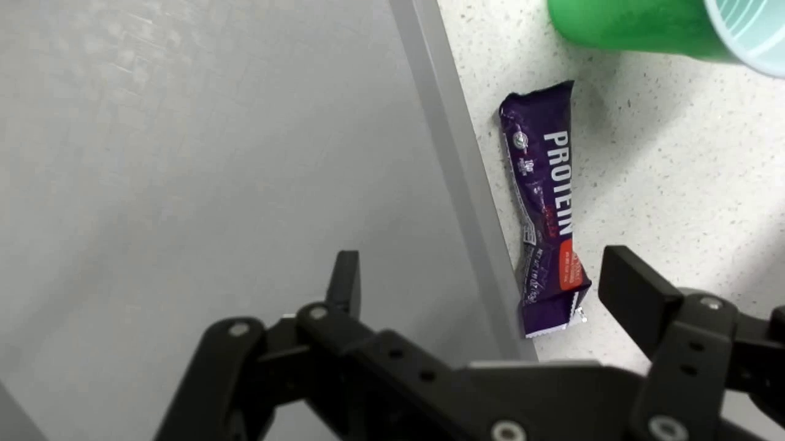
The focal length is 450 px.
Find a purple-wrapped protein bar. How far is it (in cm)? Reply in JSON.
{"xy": [546, 211], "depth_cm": 25.0}
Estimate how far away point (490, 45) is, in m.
0.247
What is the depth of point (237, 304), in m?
0.256
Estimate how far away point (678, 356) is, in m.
0.086
